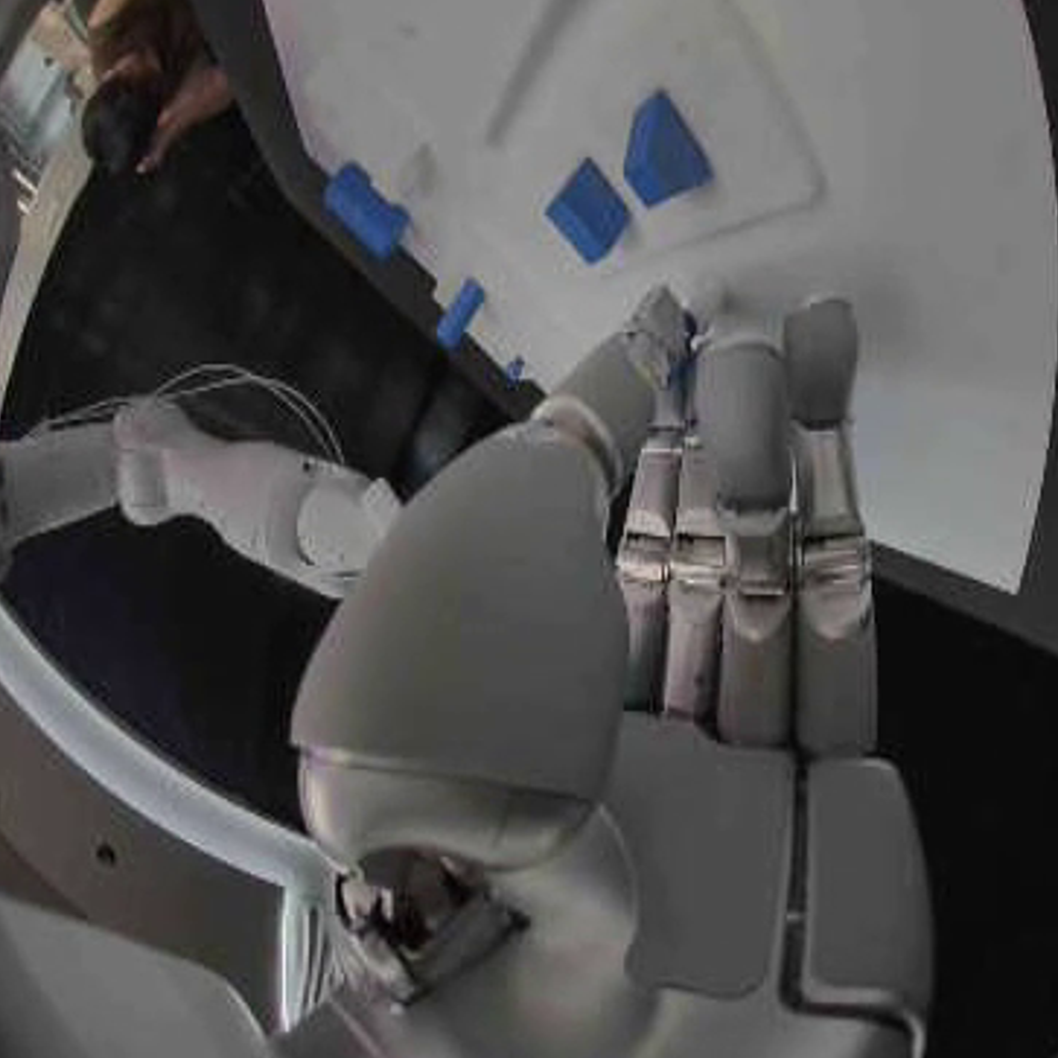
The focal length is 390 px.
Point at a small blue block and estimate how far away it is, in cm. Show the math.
Position in the image: (665, 158)
Edges: (634, 116), (683, 192)
Span in the image = √((683 - 634)² + (192 - 116)²) = 90 px
True span ≈ 1.9 cm
Depth = focal length × true span / span in the image = 390 × 1.9 / 90 = 8.2 cm
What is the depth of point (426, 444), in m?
1.084
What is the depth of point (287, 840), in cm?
108.0
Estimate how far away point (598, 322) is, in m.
0.198
